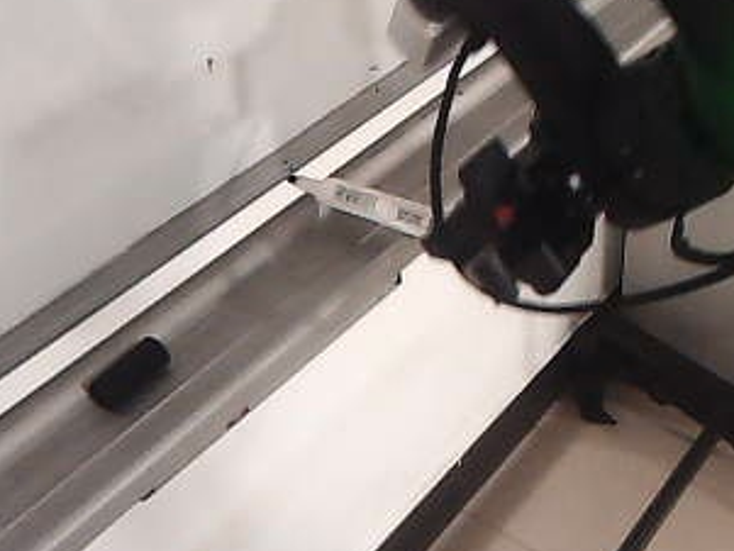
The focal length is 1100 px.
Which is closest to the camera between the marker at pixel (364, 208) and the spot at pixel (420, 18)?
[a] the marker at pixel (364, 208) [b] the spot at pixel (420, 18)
[b] the spot at pixel (420, 18)
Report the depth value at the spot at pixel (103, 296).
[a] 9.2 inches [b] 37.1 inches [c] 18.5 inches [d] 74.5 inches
[c] 18.5 inches
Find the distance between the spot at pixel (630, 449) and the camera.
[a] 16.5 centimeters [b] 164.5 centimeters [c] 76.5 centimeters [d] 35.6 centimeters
[b] 164.5 centimeters
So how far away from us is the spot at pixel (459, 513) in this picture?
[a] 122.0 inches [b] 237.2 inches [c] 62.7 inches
[c] 62.7 inches
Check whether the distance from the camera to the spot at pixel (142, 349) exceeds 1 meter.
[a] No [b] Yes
[a] No
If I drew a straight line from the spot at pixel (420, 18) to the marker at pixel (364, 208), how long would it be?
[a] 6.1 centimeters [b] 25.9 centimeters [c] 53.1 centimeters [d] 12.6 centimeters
[d] 12.6 centimeters
